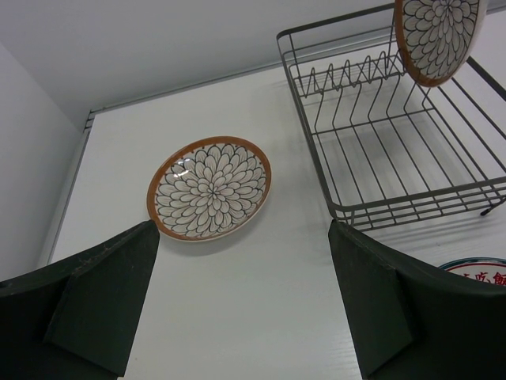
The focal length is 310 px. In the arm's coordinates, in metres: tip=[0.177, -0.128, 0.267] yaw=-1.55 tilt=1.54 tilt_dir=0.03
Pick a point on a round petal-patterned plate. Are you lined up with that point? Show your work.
Round petal-patterned plate: at (211, 186)
Where the gripper would land if lowered straight down: (286, 348)
Error right in the image ≈ -0.110 m
Error up in the image ≈ 0.251 m
Image right, in the arm's axes = (cos(yaw), sin(yaw)) = (cos(-1.55), sin(-1.55)) = (0.021, -1.000)
Image up, in the arm's axes = (-sin(yaw), cos(yaw)) = (1.000, 0.021)
Move = error right · image right + error up · image up = -0.110 · (0.021, -1.000) + 0.251 · (1.000, 0.021) = (0.249, 0.115) m
New position = tip + move = (0.177, -0.128) + (0.249, 0.115) = (0.426, -0.013) m
Length of the move = √(0.249² + 0.115²) = 0.274 m
Lined up (within 0.02 m)? 0.274 ≥ 0.02, so no
